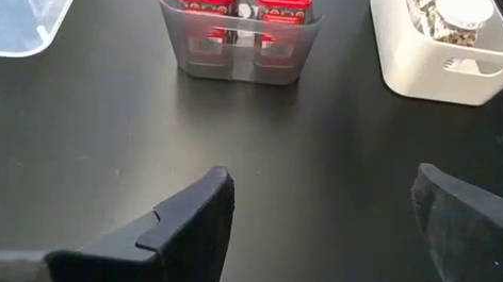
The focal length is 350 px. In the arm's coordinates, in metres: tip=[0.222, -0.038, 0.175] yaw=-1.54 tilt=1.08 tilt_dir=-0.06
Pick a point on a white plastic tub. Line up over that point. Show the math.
White plastic tub: at (6, 22)
Where the gripper would land: below the picture
Error right in the picture ≈ -0.236 m
Error up in the picture ≈ 0.195 m
Picture right, in the arm's axes = (cos(yaw), sin(yaw)) = (cos(-1.54), sin(-1.54)) = (0.031, -1.000)
Picture up, in the arm's axes = (-sin(yaw), cos(yaw)) = (1.000, 0.031)
Move = error right · picture right + error up · picture up = -0.236 · (0.031, -1.000) + 0.195 · (1.000, 0.031) = (0.188, 0.242) m
New position = tip + move = (0.222, -0.038) + (0.188, 0.242) = (0.410, 0.204) m
Length of the move = √(0.188² + 0.242²) = 0.306 m
Lined up before moving (within 0.02 m)? 0.306 ≥ 0.02, so no
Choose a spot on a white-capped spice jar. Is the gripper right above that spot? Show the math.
White-capped spice jar: at (461, 12)
Where the gripper would land: below the picture
Error right in the picture ≈ 0.142 m
Error up in the picture ≈ 0.205 m
Picture right, in the arm's axes = (cos(yaw), sin(yaw)) = (cos(-1.54), sin(-1.54)) = (0.031, -1.000)
Picture up, in the arm's axes = (-sin(yaw), cos(yaw)) = (1.000, 0.031)
Move = error right · picture right + error up · picture up = 0.142 · (0.031, -1.000) + 0.205 · (1.000, 0.031) = (0.209, -0.136) m
New position = tip + move = (0.222, -0.038) + (0.209, -0.136) = (0.431, -0.174) m
Length of the move = √(0.209² + (-0.136)²) = 0.249 m
Lined up (within 0.02 m)? 0.249 ≥ 0.02, so no
